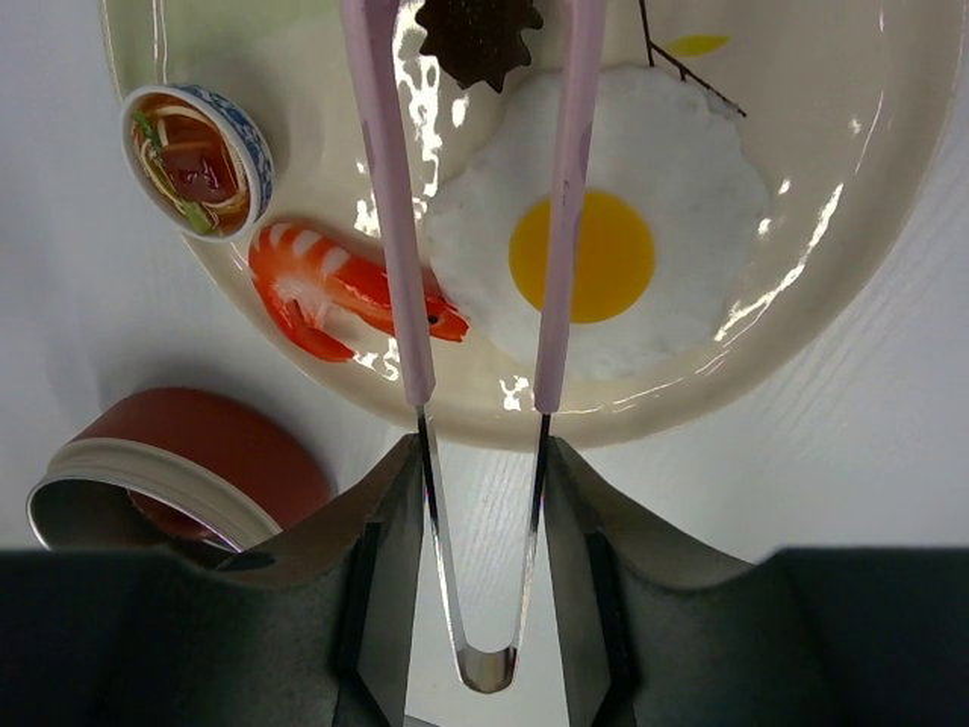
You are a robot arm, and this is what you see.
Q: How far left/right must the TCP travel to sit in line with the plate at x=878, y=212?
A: Roughly 0.097 m right.
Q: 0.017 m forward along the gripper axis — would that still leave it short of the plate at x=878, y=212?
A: yes
